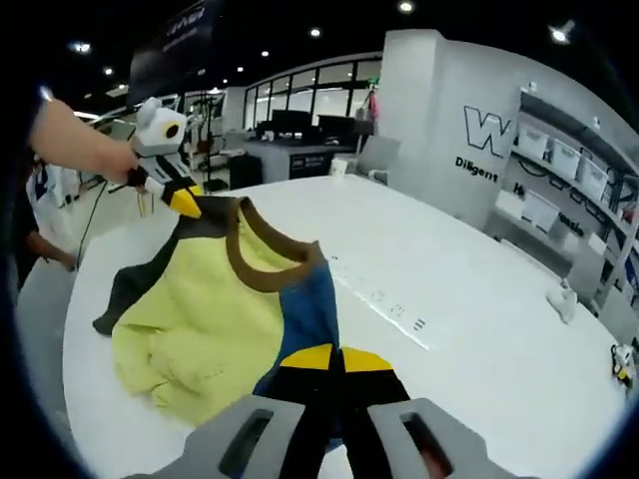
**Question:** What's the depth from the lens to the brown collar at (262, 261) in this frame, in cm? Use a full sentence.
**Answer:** In camera coordinates, the brown collar at (262, 261) has a depth of 20.0 cm.

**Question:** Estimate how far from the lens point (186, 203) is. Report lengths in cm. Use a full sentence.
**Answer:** Point (186, 203) appears at a camera distance of 22.0 cm.

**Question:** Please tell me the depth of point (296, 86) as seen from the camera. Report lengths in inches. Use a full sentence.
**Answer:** The range from the camera to point (296, 86) is 152.5 in.

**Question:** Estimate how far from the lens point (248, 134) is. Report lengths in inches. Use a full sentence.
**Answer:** Point (248, 134) has a depth from the camera of 175.8 in.

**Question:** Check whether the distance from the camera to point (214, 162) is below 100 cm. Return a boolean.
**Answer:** False

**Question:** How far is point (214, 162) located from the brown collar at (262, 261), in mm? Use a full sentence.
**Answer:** A straight line from point (214, 162) to the brown collar at (262, 261) would be 4321 mm long.

